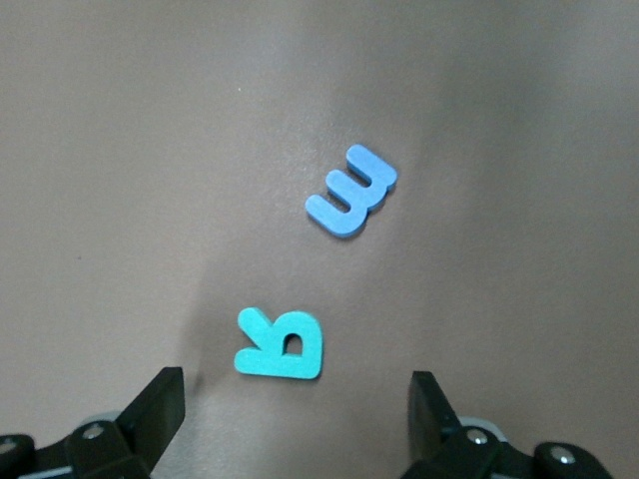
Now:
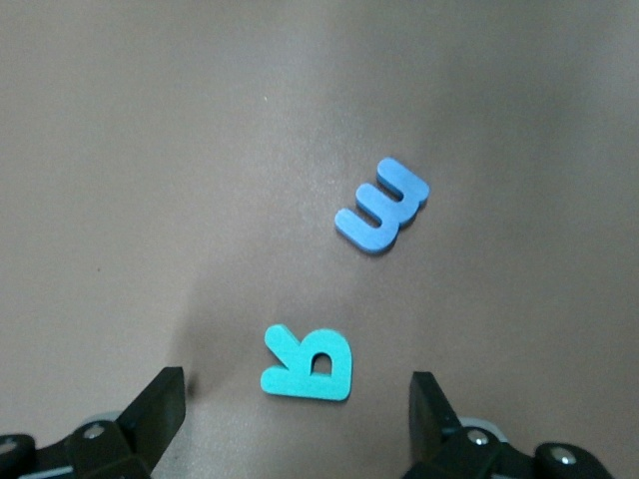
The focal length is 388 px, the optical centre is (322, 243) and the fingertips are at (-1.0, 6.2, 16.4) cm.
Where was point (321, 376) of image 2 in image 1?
[293, 356]
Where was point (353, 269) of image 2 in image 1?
[325, 253]
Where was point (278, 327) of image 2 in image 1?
[251, 310]
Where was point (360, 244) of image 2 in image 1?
[330, 229]
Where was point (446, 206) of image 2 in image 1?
[415, 191]
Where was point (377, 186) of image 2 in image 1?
[347, 172]
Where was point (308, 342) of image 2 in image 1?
[280, 324]
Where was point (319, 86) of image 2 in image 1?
[292, 76]
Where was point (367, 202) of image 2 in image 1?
[337, 187]
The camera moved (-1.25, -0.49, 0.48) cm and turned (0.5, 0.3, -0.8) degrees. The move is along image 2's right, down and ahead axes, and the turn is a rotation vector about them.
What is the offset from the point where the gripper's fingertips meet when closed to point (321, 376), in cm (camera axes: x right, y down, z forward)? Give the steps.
In image 1: (293, 356)
Lens distortion: small
Corrected for the turn = (293, 356) rotated by (-0.5, -0.3, 0.8) degrees = (289, 359)
Parallax in x = 289 − 321 = -32 px
Pixels from centre = 289 − 322 = -33 px
Depth = (focal length × move right − pixels from centre × move ahead) ÷ parallax = (388 × (-1.25) − (-33) × 0.48) ÷ (-32) = (-485 − (-15.84)) ÷ (-32) = -469.16 ÷ (-32) = 14.7 cm
Right of the camera = (x − centre x) × depth ÷ focal length = (321 − 322) × 14.7 ÷ 388 = 0.0 cm
Down from the camera = (y − centre y) × depth ÷ focal length = (376 − 243) × 14.7 ÷ 388 = 5.0 cm
From the fingertips = (right, down, depth) − fingertips = (0.0, 5.0, 14.7) − (-1.0, 6.2, 16.4) = (1.0, -1.2, -1.7) cm
Would closing now pinch that exact spot? maybe
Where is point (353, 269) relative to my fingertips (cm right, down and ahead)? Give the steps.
In image 1: (325, 253)
Lens distortion: small
Corrected for the turn = (325, 253) rotated by (-0.5, -0.3, 0.8) degrees = (323, 256)
Parallax in x = 323 − 353 = -30 px
Pixels from centre = 323 − 322 = 1 px
Depth = (focal length × move right − pixels from centre × move ahead) ÷ parallax = (388 × (-1.25) − 1 × 0.48) ÷ (-30) = (-485 − 0.48) ÷ (-30) = -485.48 ÷ (-30) = 16.2 cm
Right of the camera = (x − centre x) × depth ÷ focal length = (353 − 322) × 16.2 ÷ 388 = 1.3 cm
Down from the camera = (y − centre y) × depth ÷ focal length = (269 − 243) × 16.2 ÷ 388 = 1.1 cm
From the fingertips = (right, down, depth) − fingertips = (1.3, 1.1, 16.2) − (-1.0, 6.2, 16.4) = (2.3, -5.1, -0.2) cm
Would closing now pinch that exact spot? no
